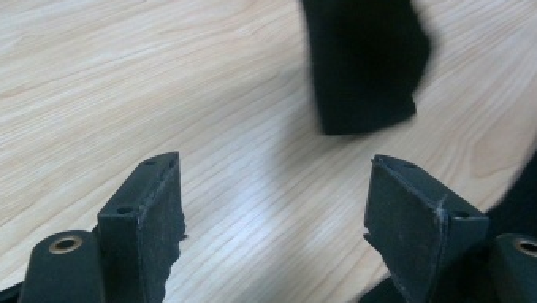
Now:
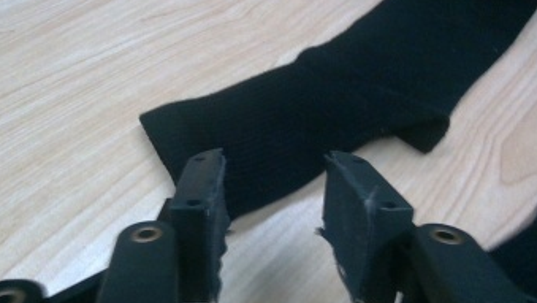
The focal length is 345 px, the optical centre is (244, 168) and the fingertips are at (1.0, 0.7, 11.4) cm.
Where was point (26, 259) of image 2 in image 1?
[52, 219]
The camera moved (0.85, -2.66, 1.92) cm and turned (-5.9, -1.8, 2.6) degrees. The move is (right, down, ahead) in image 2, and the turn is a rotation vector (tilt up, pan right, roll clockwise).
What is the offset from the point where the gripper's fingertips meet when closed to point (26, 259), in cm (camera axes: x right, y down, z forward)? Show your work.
Match in image 1: (52, 219)
Lens distortion: small
With the camera's turn undone = (52, 219) rotated by (5.9, 1.8, -2.6) degrees = (70, 191)
Shift in y = 191 - 259 = -68 px
Pixels from centre = 191 - 168 = 23 px
Depth = (focal length * move down - pixels from centre * move ahead) / shift = (345 * (-2.66) - 23 * 1.92) / (-68) = (-917.7 - 44.16) / (-68) = -961.86 / (-68) = 14.1 cm
Right of the camera = (x - centre x) * depth / focal length = (26 - 244) * 14.1 / 345 = -8.9 cm
Down from the camera = (y - centre y) * depth / focal length = (259 - 168) * 14.1 / 345 = 3.7 cm
Offset = (right, down, depth) - fingertips = (-8.9, 3.7, 14.1) - (1.0, 0.7, 11.4) = (-9.9, 3.0, 2.7) cm
Between the fingers? no
